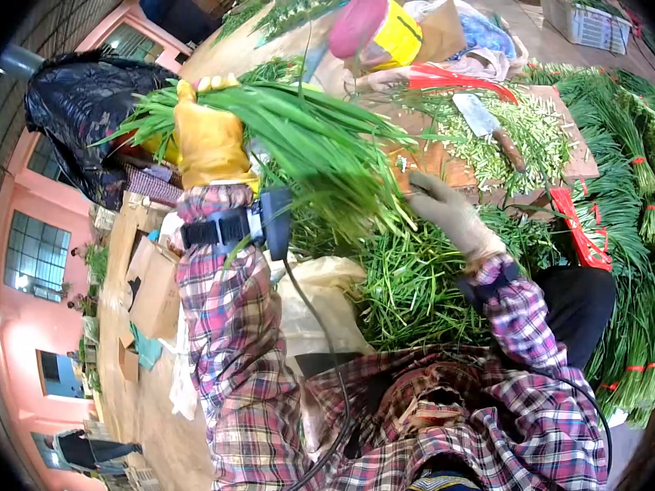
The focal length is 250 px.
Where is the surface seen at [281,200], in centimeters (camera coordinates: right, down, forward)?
(-4.3, -4.2, 23.1)

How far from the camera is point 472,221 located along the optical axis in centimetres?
27.3

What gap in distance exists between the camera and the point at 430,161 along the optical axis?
1.836 feet

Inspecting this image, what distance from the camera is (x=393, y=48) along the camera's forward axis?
61.2 centimetres

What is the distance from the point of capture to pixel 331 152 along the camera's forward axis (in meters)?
0.256

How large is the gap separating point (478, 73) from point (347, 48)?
1.378ft

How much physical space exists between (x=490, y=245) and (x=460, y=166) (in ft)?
1.083

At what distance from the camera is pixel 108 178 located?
587mm

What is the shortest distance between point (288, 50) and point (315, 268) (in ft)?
7.371

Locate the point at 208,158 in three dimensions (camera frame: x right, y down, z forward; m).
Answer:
(-0.099, -0.072, 0.184)

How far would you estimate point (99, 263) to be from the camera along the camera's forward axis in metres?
3.398

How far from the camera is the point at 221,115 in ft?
0.644

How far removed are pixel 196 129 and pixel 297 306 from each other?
385mm

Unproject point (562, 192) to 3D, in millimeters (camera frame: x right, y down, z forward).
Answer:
(550, -128, 386)

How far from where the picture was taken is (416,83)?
633 millimetres

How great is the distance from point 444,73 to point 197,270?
816 mm

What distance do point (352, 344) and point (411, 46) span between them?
920 millimetres

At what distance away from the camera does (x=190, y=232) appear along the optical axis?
0.196 metres
